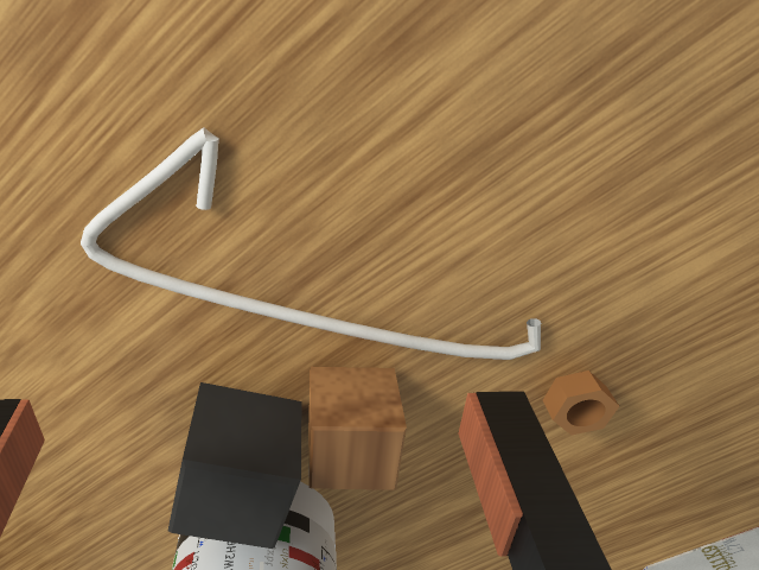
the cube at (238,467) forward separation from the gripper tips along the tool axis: 2.2 cm
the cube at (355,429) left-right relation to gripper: Right
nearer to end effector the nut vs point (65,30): Point (65,30)
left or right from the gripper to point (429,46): Right
